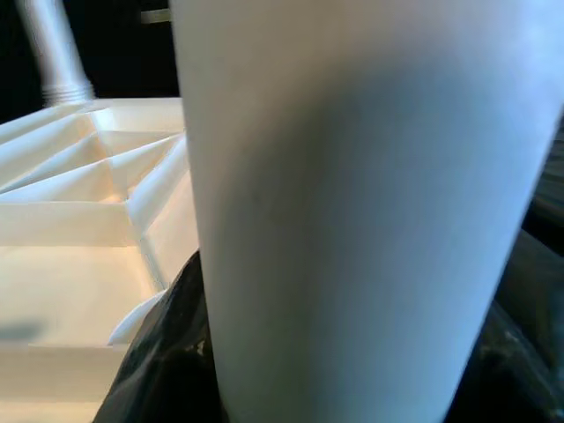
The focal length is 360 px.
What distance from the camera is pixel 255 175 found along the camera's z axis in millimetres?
50

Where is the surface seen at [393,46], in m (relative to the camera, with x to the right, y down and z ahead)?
(0.013, -0.019, 0.042)

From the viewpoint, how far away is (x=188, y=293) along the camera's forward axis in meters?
0.065

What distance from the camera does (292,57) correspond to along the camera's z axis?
0.043m

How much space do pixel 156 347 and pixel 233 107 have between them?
40mm

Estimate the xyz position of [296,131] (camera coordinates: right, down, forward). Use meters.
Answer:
(0.002, -0.010, 0.046)

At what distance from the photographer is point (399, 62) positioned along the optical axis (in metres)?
0.042

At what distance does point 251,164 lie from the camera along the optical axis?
0.163ft

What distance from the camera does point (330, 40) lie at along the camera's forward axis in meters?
0.042

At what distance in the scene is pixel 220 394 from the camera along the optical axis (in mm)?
61

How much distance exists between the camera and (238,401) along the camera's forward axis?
59mm

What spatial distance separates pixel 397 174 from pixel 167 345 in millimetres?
45

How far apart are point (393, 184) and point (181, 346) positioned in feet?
0.136

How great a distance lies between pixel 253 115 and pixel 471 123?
2.9cm

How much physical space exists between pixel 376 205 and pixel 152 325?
43 mm

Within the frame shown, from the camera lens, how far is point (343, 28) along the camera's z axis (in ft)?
0.135

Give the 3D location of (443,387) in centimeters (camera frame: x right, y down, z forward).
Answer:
(2.6, 2.9, 5.6)
